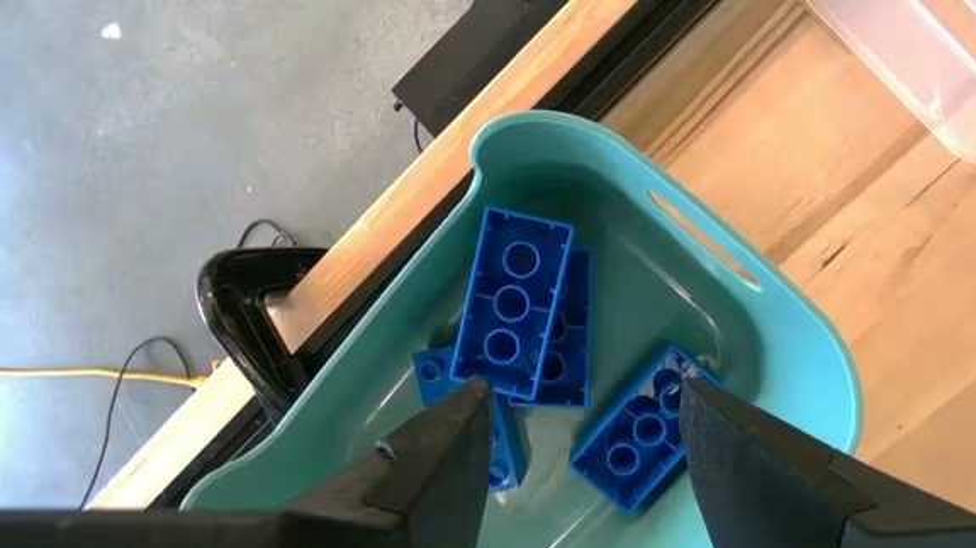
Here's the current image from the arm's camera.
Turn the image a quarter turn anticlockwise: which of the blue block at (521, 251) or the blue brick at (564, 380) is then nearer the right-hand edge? the blue brick
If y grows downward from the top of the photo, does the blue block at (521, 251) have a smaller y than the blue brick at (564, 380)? yes
